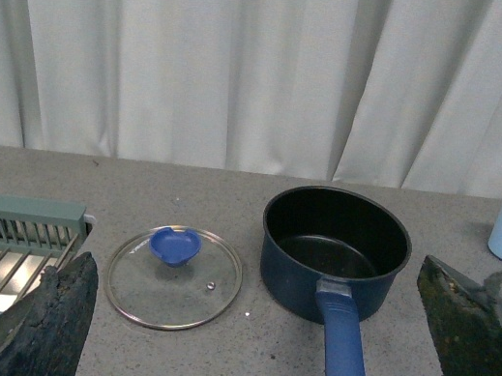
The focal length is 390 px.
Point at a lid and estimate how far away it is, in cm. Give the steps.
Position in the image: (179, 292)
Edge pixels: (106, 277), (241, 277)
Apparent size = 241 - 106 = 135 px
Physical size ≈ 16.8 cm
Depth = focal length * physical size / apparent size = 390 * 16.8 / 135 = 48.5 cm
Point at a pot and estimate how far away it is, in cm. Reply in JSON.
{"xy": [337, 248], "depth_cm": 54.3}
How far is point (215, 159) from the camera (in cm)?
71.5
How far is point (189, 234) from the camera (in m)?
0.475
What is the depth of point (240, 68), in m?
0.631
